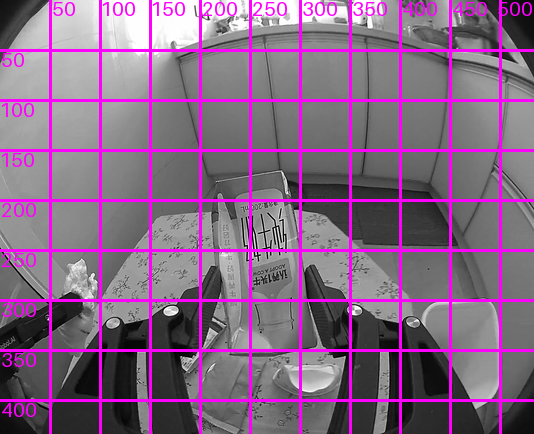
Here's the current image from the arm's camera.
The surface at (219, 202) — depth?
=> 5.4 inches
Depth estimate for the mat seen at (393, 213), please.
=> 30.8 inches
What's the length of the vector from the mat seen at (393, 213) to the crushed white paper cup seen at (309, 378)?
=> 33.2 inches
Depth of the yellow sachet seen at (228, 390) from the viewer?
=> 7.7 inches
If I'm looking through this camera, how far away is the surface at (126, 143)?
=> 20.9 inches
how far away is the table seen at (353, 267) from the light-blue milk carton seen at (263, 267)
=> 11.5 inches
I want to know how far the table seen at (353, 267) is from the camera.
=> 13.7 inches
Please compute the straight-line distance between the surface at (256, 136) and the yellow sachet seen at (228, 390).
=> 35.7 inches
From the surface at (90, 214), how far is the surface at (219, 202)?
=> 21.1 inches
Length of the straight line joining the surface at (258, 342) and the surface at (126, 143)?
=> 27.4 inches
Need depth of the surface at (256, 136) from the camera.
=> 34.6 inches
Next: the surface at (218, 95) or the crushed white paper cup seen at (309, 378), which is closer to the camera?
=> The crushed white paper cup seen at (309, 378)
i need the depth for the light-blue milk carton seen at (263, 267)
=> 4.6 inches
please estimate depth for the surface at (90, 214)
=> 16.7 inches
